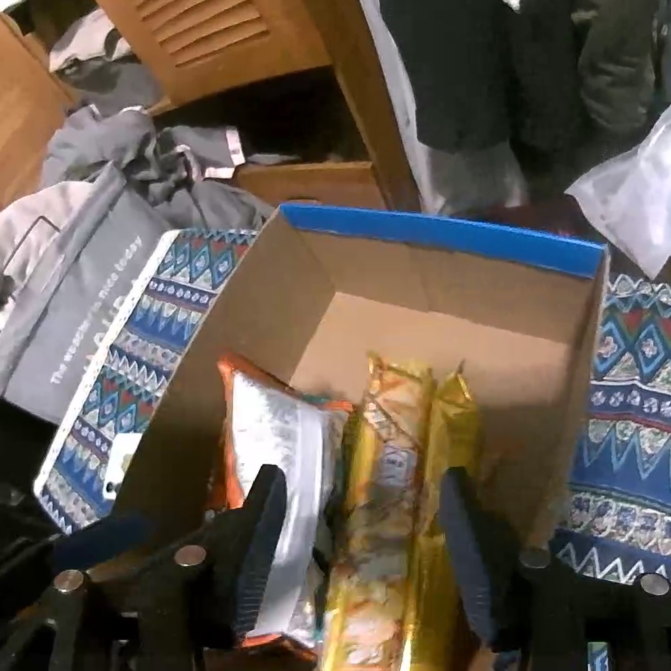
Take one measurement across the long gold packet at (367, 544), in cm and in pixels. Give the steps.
True size ≈ 3.8 cm
Edges: (339, 539), (412, 552)
Apparent size = √((412 − 339)² + (552 − 539)²) = 74 px
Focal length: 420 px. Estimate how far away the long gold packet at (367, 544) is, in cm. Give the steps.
Depth = focal length × true size ÷ apparent size = 420 × 3.8 ÷ 74 = 21.6 cm
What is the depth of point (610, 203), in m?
0.363
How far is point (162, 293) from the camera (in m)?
0.465
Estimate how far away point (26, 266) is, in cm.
42.2
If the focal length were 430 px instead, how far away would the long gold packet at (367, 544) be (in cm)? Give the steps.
Depth = focal length × true size ÷ apparent size = 430 × 3.8 ÷ 74 = 22.1 cm
